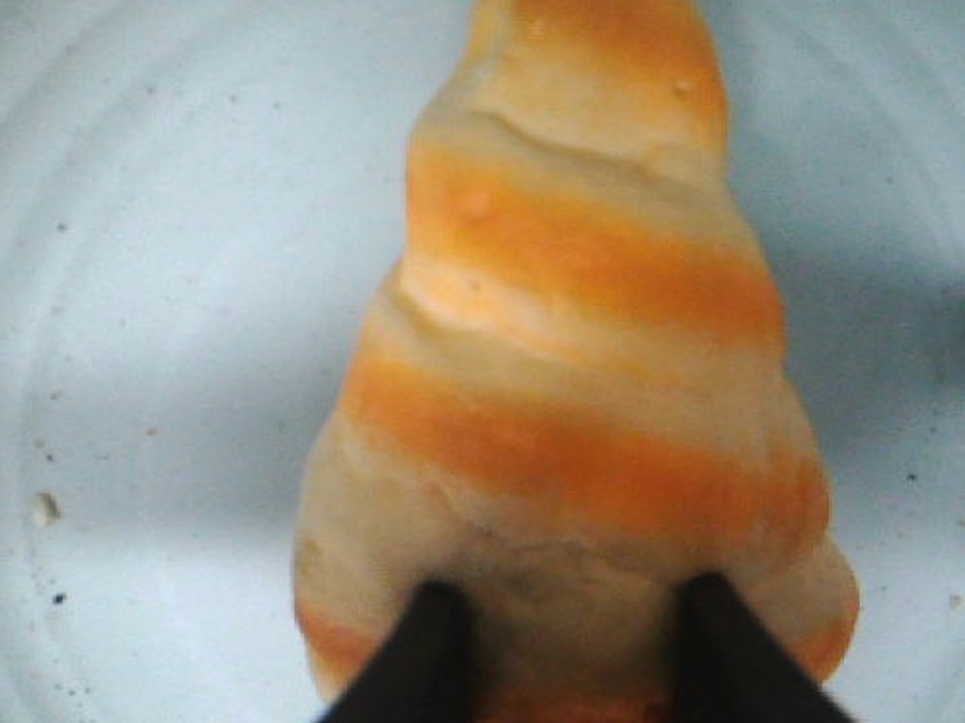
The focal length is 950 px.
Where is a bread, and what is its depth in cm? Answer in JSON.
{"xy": [583, 416], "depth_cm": 10.9}
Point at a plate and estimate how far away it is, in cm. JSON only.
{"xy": [127, 242], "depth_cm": 13.1}
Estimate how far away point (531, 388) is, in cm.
10.9
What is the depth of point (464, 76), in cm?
12.2
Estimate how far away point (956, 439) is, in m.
0.17
